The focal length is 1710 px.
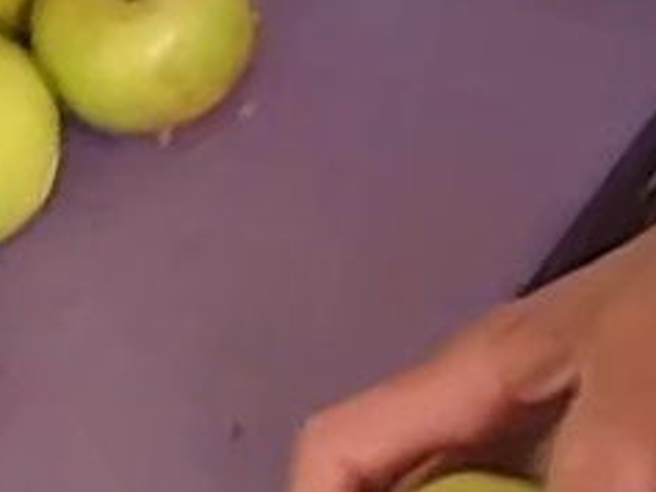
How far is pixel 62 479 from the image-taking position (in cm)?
46.7

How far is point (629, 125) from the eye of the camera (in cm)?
48.3

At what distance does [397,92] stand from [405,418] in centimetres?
17.1

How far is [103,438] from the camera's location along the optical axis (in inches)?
18.52

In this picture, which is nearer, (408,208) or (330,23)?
(408,208)

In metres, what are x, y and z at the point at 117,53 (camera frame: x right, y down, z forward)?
(-0.058, -0.054, 0.494)

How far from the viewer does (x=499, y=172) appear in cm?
48.5

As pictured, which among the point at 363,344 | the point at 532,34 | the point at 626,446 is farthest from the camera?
the point at 532,34

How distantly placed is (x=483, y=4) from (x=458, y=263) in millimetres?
102

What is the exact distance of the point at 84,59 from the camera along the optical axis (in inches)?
19.50

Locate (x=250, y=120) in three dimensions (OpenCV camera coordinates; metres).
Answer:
(-0.022, -0.037, 0.513)

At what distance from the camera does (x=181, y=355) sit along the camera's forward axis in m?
0.477

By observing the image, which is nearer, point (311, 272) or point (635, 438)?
point (635, 438)

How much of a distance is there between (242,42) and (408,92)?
51 millimetres

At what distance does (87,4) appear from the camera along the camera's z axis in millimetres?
489

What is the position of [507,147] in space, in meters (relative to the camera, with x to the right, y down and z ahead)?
(0.052, -0.028, 0.491)

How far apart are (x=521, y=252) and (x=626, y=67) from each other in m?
0.069

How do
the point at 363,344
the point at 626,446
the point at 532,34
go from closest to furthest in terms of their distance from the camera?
the point at 626,446 → the point at 363,344 → the point at 532,34

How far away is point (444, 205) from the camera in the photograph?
1.578 feet

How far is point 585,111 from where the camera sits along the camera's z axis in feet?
1.617

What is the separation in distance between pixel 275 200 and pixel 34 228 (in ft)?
0.221

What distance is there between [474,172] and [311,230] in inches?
1.92
